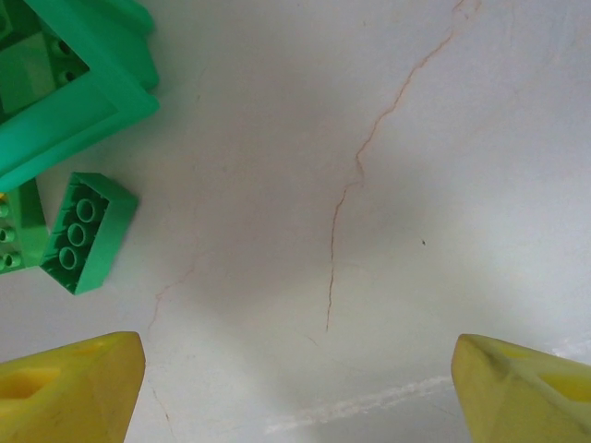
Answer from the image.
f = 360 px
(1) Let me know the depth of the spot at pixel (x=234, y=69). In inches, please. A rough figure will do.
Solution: 7 inches
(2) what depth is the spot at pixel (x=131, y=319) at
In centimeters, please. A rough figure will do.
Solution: 22 centimeters
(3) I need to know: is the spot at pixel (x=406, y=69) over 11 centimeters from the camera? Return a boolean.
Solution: True
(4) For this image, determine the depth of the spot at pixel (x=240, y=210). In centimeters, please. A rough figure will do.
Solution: 19 centimeters
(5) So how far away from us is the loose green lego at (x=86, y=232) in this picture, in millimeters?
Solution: 200 millimeters
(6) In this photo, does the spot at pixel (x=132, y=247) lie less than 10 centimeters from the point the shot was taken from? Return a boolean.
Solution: False
